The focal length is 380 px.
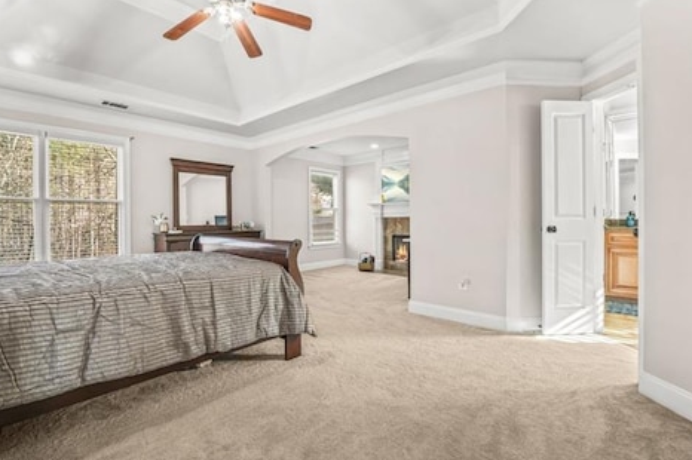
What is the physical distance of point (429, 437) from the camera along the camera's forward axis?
6.20ft

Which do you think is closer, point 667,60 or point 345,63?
point 667,60

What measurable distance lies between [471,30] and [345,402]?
2.90 meters

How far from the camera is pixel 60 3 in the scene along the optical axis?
128 inches

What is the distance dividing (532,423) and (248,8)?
2956mm

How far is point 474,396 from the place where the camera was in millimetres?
2310

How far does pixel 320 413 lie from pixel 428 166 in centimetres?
287

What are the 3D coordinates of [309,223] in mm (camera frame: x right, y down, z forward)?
(-737, -149, 7589)

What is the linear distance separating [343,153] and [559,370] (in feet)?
19.5

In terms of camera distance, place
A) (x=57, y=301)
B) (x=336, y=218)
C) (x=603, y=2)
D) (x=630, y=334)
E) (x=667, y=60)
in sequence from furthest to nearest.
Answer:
(x=336, y=218) → (x=630, y=334) → (x=603, y=2) → (x=667, y=60) → (x=57, y=301)

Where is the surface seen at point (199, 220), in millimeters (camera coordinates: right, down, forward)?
(-2253, -159, 5798)

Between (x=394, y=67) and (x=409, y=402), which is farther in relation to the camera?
(x=394, y=67)

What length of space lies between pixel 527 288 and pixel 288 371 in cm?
236

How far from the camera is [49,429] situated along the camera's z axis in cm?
190

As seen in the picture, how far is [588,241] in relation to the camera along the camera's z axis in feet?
11.7

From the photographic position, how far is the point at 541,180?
3636 millimetres

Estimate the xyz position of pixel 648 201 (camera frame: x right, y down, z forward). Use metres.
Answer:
(1.80, -0.18, 2.37)

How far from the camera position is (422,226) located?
4.29 m

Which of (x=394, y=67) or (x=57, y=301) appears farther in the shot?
(x=394, y=67)

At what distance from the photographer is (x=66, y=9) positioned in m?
3.31

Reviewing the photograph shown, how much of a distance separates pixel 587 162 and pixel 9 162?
5.87m

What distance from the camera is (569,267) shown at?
358 cm

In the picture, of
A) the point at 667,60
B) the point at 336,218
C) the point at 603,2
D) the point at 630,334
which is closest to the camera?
the point at 667,60
